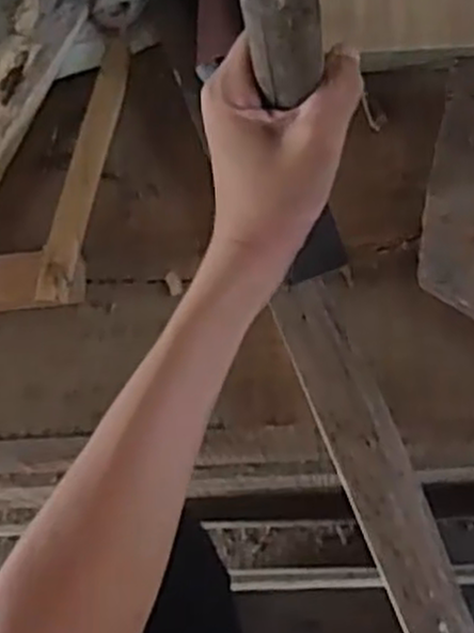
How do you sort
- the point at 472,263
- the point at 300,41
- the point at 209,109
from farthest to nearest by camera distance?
the point at 472,263
the point at 209,109
the point at 300,41

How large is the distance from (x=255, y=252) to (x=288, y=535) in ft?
1.65

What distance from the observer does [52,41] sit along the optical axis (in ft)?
1.82

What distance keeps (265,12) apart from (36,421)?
0.29m

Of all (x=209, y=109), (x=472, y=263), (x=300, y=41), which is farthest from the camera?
(x=472, y=263)

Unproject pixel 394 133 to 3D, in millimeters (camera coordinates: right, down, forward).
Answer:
(103, -120, 521)

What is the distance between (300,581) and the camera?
2.603 feet

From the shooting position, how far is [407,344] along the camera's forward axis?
46.7cm

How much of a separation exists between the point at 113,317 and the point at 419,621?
0.783 ft

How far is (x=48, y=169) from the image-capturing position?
545mm

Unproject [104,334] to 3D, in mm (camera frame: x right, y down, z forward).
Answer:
(-77, 9, 494)

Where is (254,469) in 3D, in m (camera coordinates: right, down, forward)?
(0.013, 0.105, 0.576)

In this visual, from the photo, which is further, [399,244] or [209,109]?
[399,244]

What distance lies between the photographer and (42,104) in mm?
557

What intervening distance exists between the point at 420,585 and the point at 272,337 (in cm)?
15.5

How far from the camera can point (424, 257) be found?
1.522ft

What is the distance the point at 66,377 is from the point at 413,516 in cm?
21.3

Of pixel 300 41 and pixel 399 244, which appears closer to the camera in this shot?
pixel 300 41

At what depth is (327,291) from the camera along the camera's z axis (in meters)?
0.48

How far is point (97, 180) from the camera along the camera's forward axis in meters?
0.52

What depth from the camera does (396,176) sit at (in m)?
0.50

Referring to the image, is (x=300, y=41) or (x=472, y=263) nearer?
(x=300, y=41)

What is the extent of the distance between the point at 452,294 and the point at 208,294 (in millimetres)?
173
